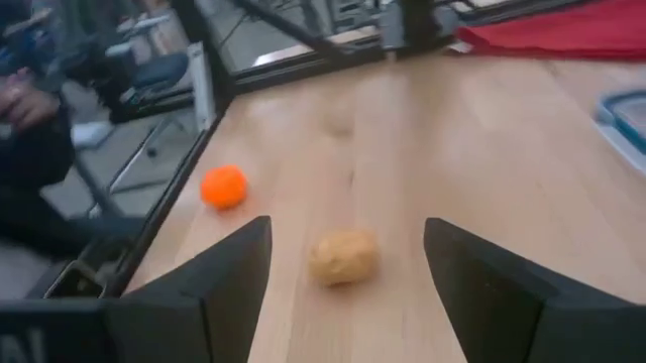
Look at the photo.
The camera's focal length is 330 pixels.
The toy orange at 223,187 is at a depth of 36.2 cm.
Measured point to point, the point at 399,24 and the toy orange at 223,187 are 41.3 cm apart.
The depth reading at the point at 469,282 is 8.2 cm.
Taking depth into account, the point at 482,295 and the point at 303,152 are 34.8 cm apart.
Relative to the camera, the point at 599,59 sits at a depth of 37.4 cm.
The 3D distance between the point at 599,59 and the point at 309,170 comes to 35.7 cm.
